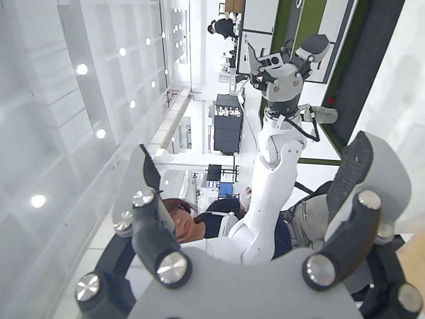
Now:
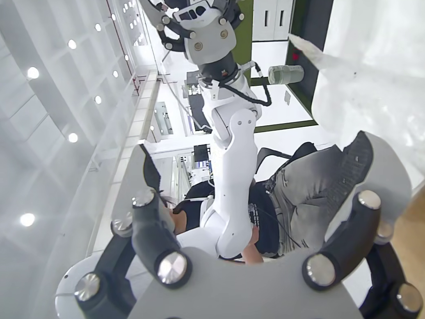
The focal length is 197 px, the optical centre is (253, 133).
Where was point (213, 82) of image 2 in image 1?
[280, 116]
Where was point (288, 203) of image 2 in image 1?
[304, 236]
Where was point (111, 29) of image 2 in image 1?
[159, 45]
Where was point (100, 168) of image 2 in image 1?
[117, 167]
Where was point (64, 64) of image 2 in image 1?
[111, 67]
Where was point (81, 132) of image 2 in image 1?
[110, 131]
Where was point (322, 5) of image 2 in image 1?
[363, 62]
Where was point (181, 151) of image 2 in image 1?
[195, 167]
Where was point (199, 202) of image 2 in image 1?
[221, 216]
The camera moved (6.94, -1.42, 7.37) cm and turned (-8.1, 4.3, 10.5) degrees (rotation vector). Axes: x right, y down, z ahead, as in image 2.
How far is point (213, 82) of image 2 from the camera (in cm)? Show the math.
Same point in image 1: (280, 116)
Lens distortion: small
With the camera's turn undone = (280, 116) rotated by (8.1, -4.3, -10.5) degrees = (259, 84)
Parallax in x = 259 - 213 = 46 px
Pixels from centre = 259 - 253 = 6 px
Depth = (focal length * move right - pixels from centre * move ahead) / parallax = (197 * 6.94 - 6 * 7.37) / 46 = (1367.18 - 44.22) / 46 = 1322.96 / 46 = 28.8 cm
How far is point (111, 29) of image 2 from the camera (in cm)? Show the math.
Same point in image 1: (159, 45)
Lens distortion: too large to triangulate
Depth ≈ 529.8 cm
